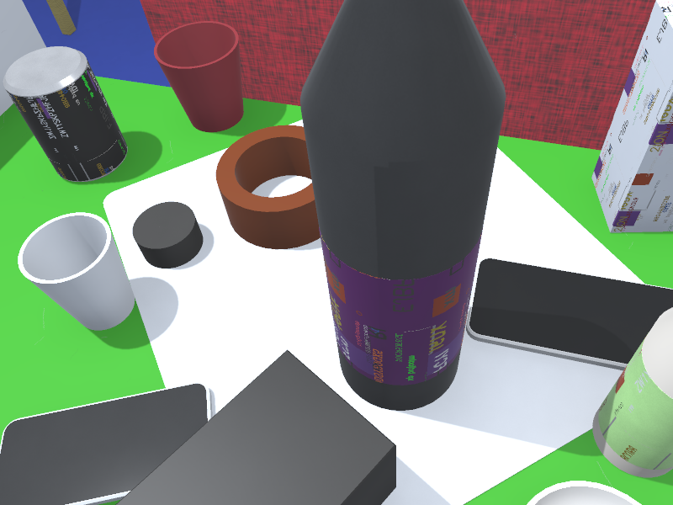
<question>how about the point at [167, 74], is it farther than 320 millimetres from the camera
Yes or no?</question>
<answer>Yes.</answer>
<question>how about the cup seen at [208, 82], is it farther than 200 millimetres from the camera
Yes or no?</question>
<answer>Yes.</answer>
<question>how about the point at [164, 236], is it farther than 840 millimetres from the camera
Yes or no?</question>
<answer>No.</answer>
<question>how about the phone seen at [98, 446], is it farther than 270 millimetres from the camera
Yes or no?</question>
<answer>Yes.</answer>
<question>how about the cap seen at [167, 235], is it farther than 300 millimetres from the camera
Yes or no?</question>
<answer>Yes.</answer>
